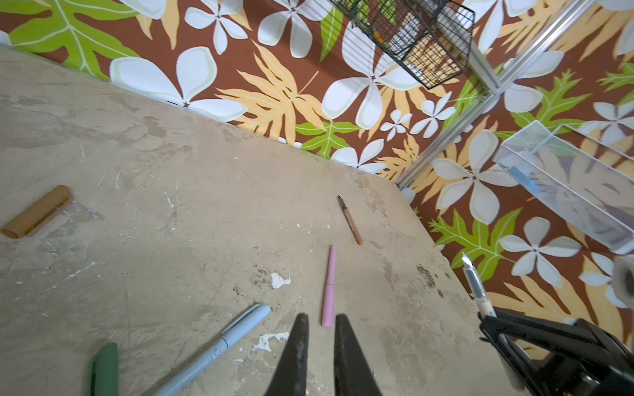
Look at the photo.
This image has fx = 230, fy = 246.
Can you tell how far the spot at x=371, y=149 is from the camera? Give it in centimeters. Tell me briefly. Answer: The depth of the spot at x=371, y=149 is 72.9 centimeters.
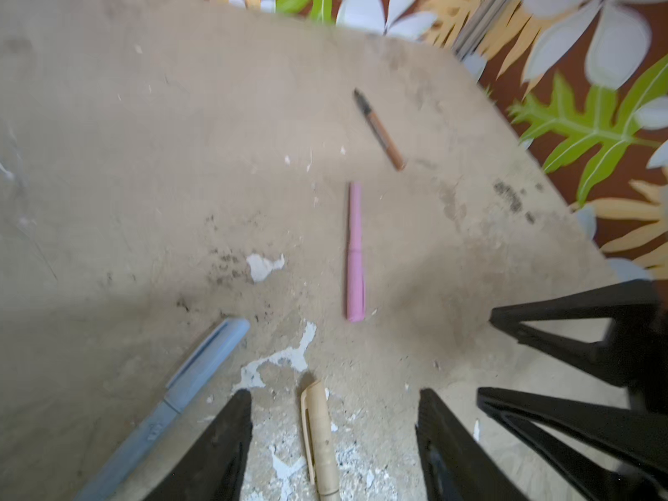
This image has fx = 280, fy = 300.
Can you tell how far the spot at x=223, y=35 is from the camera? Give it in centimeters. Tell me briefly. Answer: The depth of the spot at x=223, y=35 is 31.8 centimeters.
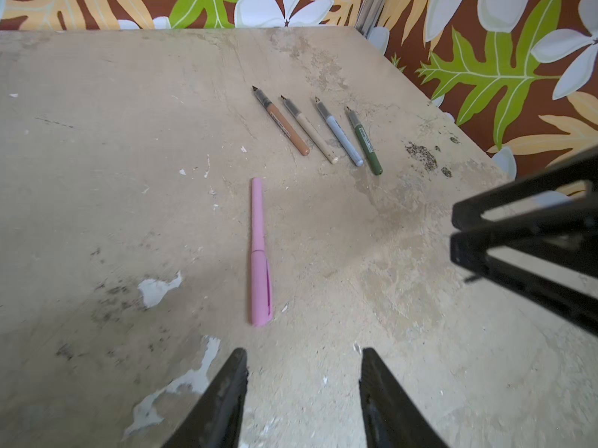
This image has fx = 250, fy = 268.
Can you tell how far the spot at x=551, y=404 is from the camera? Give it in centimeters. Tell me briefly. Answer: The depth of the spot at x=551, y=404 is 24.4 centimeters.
